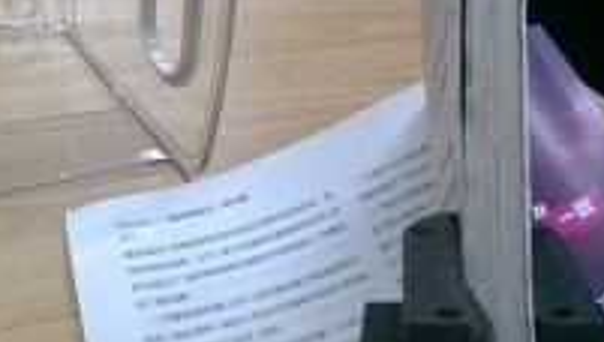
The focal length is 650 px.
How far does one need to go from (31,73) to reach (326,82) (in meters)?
0.14

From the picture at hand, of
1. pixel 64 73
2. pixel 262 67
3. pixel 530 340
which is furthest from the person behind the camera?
pixel 262 67

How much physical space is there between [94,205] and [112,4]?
3.77 inches

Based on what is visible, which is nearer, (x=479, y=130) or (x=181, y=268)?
(x=479, y=130)

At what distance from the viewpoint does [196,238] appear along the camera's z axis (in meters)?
0.24

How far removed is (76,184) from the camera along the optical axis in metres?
0.26

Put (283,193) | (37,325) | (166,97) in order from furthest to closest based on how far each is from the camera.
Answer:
(166,97) > (283,193) > (37,325)

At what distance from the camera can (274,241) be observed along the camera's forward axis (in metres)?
0.24

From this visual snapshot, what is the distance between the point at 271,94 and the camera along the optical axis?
0.34 meters

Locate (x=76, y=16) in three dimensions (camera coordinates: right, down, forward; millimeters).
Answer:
(-103, -71, 333)

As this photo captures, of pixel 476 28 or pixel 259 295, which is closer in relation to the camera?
pixel 476 28

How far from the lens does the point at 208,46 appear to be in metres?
0.24

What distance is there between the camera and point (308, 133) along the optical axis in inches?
12.64

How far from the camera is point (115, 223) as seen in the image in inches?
9.62

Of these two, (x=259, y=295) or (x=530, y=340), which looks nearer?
(x=530, y=340)

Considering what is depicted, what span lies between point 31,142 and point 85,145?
19 mm

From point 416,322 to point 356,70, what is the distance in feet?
1.05

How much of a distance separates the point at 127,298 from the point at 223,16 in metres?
0.10

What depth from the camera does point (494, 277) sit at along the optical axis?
76 mm

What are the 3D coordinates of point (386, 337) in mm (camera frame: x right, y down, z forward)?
(11, 22, 84)

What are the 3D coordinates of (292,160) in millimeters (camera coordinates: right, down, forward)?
(-3, -4, 267)

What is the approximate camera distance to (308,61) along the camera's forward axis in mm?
381

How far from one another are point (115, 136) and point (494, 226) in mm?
233
